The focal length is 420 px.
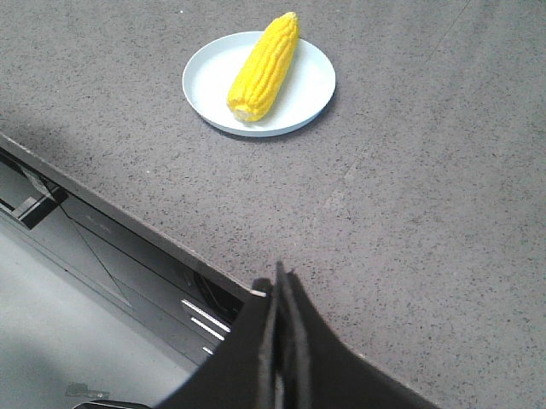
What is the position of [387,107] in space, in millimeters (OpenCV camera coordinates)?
(140, -104, 503)

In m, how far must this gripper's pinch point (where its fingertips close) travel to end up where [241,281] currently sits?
0.260

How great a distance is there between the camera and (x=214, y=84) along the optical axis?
52.1cm

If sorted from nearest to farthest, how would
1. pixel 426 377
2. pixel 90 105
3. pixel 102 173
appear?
pixel 426 377 < pixel 102 173 < pixel 90 105

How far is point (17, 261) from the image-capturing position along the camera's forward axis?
4.398 ft

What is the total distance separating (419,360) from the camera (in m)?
0.333

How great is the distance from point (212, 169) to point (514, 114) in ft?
1.174

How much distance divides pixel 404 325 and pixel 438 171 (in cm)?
17.7

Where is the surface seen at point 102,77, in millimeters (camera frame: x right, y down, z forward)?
(-211, -147, 533)

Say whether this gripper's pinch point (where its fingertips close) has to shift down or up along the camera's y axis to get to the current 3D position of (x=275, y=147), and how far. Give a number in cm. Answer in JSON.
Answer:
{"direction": "up", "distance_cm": 8.4}

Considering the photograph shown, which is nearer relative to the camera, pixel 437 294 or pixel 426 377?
pixel 426 377

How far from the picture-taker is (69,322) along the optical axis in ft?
4.016

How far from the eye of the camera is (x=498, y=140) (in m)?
0.473

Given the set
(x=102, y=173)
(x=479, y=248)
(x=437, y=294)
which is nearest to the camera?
(x=437, y=294)

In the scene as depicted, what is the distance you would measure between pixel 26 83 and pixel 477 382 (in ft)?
1.897

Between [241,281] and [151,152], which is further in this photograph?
[151,152]

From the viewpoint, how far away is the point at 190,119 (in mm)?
491

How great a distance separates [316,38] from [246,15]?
114 mm

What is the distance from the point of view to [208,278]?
39.9cm

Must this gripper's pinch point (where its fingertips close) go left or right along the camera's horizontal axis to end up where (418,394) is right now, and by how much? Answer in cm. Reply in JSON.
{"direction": "right", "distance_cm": 10.8}

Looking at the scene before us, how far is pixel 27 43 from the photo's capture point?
1.889ft

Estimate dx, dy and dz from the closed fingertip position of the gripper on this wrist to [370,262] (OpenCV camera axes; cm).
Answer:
(8.8, 3.0, 26.7)

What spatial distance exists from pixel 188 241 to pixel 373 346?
0.186m

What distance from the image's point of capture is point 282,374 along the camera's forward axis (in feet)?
0.312

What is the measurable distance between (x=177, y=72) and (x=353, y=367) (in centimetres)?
52.3

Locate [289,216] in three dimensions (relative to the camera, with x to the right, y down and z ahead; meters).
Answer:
(0.019, 0.021, 0.413)

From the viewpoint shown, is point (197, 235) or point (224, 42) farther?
point (224, 42)
